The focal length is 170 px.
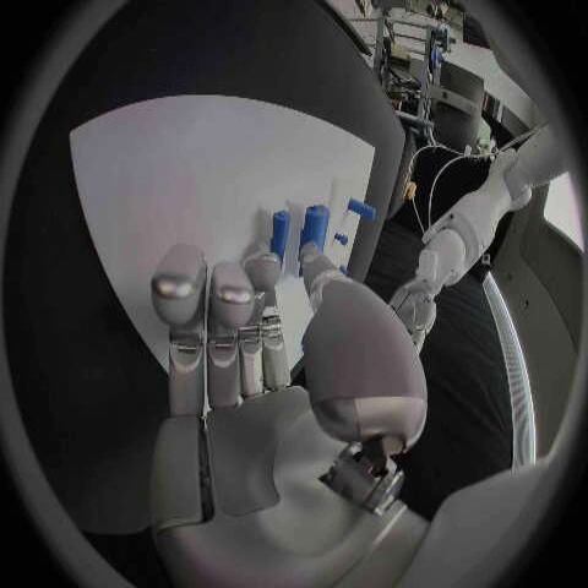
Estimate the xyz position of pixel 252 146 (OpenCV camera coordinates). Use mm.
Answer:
(-24, -78, 92)

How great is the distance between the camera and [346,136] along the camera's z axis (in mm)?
159

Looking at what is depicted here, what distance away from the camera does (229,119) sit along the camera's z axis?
7.3 cm

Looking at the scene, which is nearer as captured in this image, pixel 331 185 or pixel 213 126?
pixel 213 126

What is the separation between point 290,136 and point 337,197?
112 mm

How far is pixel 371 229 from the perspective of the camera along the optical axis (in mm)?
470

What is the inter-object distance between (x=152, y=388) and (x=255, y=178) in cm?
16.0

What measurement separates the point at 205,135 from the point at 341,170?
0.171m

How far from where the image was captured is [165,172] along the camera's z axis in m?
0.062

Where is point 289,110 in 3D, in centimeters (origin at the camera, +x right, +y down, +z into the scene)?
(0.0, -11.1, 9.7)

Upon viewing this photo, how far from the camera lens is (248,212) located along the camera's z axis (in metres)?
0.115

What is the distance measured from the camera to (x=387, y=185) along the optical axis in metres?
0.435

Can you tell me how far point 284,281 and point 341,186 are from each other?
0.127 m

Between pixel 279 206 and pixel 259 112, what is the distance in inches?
2.56

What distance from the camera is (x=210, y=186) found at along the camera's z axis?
0.279 ft

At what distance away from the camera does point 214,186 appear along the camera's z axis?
0.287ft

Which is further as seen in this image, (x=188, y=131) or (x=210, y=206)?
(x=210, y=206)

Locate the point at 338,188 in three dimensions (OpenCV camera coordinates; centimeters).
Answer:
(6.5, -11.0, 19.5)

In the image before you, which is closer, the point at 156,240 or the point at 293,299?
the point at 156,240

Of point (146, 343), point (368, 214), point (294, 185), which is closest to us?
point (146, 343)

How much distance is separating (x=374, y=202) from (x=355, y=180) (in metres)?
0.191

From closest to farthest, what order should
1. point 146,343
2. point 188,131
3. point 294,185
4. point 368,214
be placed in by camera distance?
point 188,131 → point 146,343 → point 294,185 → point 368,214

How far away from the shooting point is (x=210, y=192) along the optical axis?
87 millimetres
